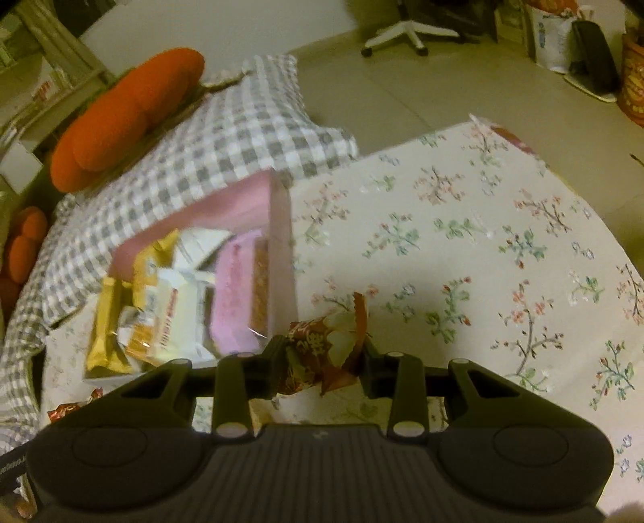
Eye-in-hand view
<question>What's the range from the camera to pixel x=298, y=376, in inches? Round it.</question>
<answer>Roughly 5 inches from the viewpoint.</answer>
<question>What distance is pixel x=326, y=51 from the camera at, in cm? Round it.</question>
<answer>I'd estimate 161 centimeters.</answer>
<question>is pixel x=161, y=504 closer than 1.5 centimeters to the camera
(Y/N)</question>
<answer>N</answer>
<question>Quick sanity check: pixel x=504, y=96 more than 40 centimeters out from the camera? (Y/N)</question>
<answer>Y</answer>
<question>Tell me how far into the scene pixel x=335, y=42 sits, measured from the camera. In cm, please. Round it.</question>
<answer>Its depth is about 160 centimeters.</answer>
